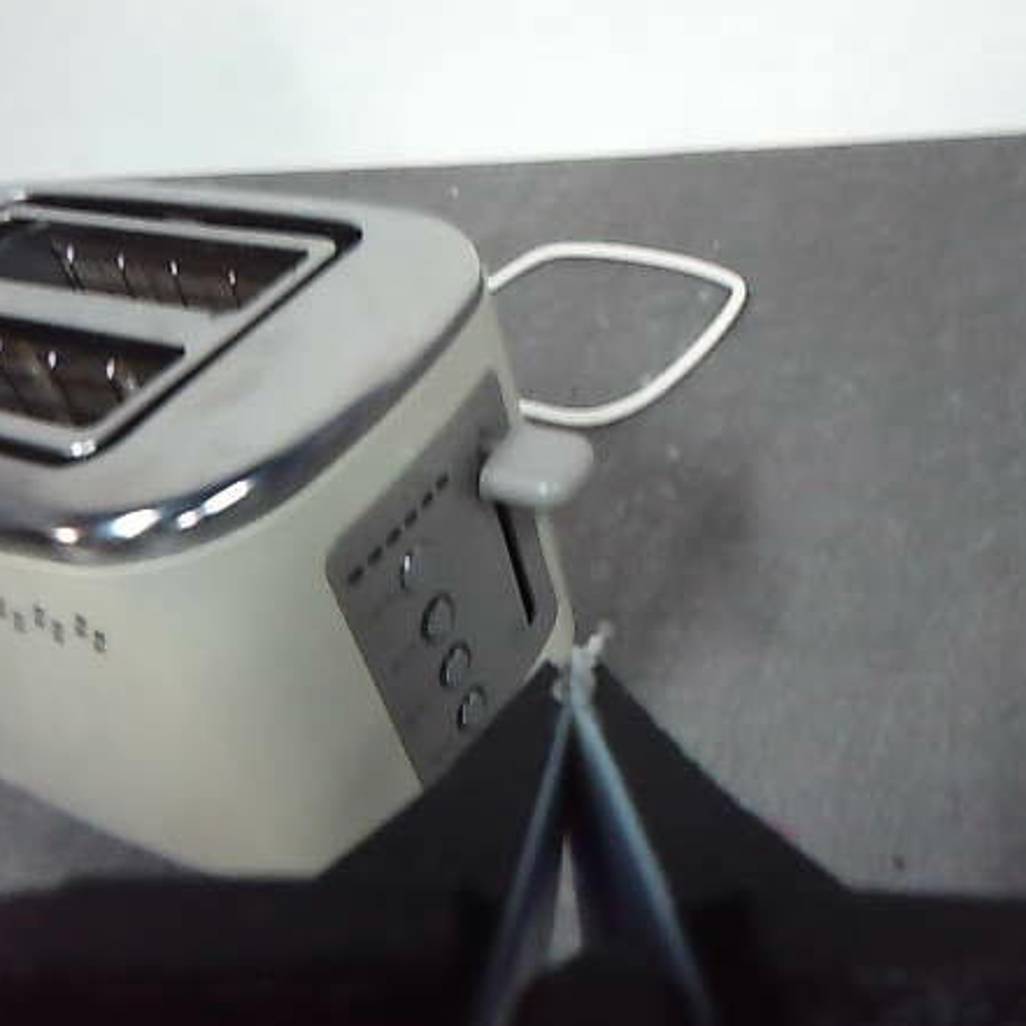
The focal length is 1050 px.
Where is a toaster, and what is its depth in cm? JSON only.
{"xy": [191, 494], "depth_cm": 23.2}
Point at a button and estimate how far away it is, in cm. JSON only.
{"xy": [440, 610], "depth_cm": 29.4}
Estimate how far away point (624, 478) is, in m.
0.490
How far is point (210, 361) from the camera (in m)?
0.268
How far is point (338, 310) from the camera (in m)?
0.281
